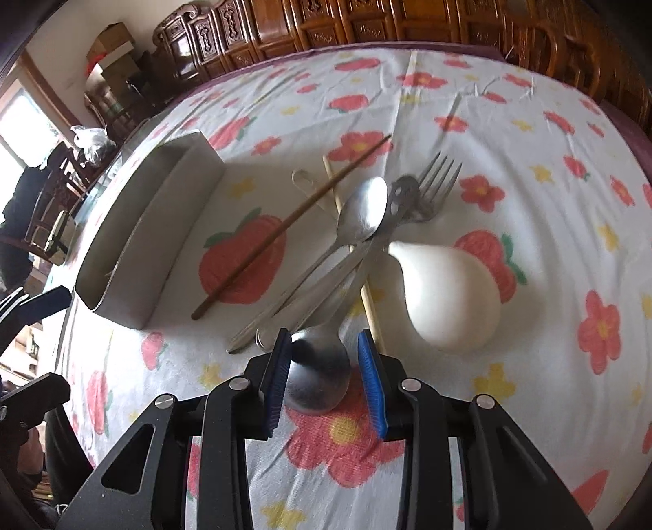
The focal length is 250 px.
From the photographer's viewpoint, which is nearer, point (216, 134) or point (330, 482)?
point (330, 482)

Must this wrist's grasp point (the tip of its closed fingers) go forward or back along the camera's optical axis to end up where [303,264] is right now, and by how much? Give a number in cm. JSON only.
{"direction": "forward", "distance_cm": 3.5}

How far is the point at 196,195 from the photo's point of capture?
0.213 m

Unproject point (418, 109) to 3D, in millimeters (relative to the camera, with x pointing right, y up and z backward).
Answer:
(98, 174, -209)

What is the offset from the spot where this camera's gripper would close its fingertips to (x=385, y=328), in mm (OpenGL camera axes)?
(32, 8, -3)

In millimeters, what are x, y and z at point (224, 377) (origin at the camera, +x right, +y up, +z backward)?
(-65, -66, -144)

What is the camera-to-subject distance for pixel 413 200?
0.500ft

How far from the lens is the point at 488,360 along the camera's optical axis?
10.7cm

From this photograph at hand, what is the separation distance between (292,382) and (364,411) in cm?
4.0

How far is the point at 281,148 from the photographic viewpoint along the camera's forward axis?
9.13 inches

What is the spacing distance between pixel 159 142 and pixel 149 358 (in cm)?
48.2

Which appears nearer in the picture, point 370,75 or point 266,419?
point 266,419

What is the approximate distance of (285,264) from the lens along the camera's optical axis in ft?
0.550

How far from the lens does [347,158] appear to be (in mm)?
198

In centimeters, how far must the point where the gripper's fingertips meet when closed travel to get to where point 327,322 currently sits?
1.3

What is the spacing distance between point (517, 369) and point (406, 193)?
0.127 metres

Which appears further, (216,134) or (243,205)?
(216,134)

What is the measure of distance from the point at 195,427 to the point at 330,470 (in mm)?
82

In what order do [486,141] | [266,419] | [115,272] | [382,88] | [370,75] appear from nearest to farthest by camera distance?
[266,419]
[115,272]
[486,141]
[382,88]
[370,75]

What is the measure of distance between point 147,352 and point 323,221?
18.6 cm

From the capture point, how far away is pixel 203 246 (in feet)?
0.659

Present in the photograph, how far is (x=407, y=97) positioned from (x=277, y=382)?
0.302 meters

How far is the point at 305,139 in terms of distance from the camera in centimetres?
22.8

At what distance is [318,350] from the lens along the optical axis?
0.118 metres

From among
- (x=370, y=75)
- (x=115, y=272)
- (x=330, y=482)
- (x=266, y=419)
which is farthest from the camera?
(x=370, y=75)

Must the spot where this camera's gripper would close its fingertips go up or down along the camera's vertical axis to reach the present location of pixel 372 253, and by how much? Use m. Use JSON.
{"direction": "up", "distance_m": 0.049}

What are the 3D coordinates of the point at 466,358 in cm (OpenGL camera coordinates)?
(7.4, -4.4, -11.2)
